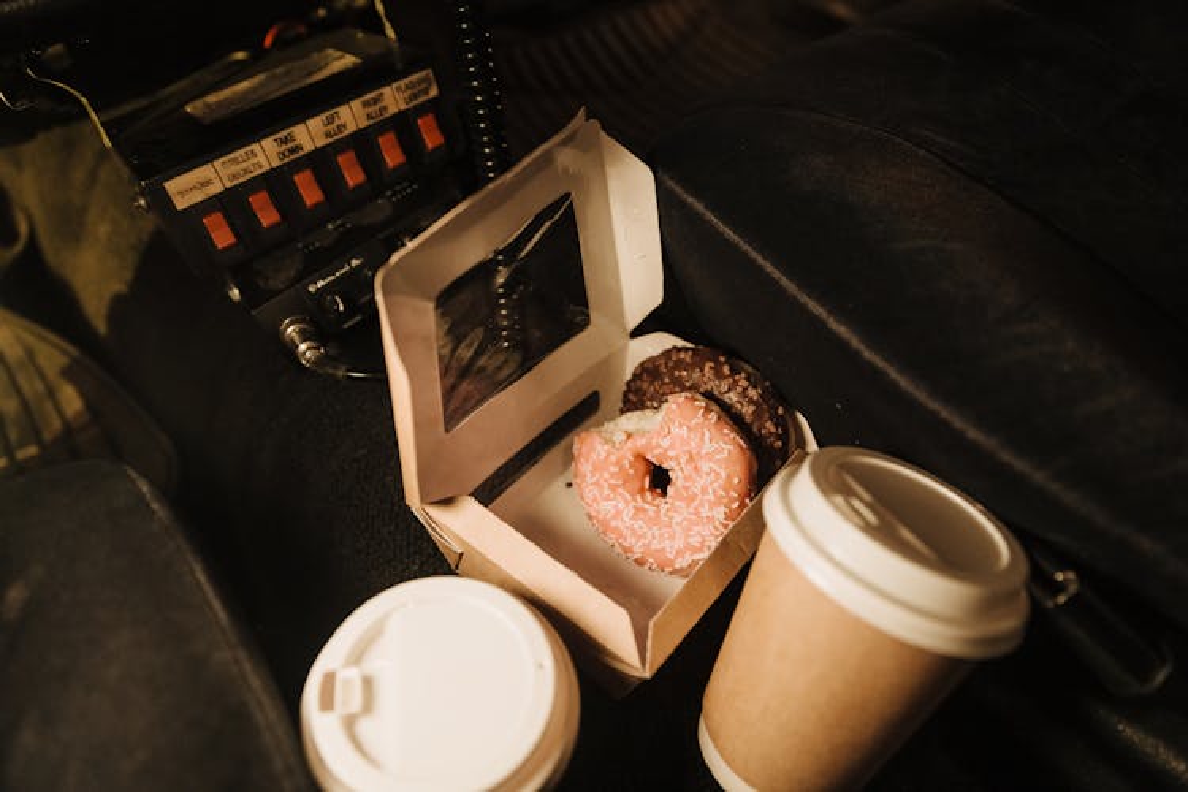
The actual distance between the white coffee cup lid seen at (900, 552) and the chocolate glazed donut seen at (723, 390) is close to 13.6 cm.
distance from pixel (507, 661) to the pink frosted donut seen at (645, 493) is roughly 10.3 cm
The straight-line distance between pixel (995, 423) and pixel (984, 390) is 1.2 cm.
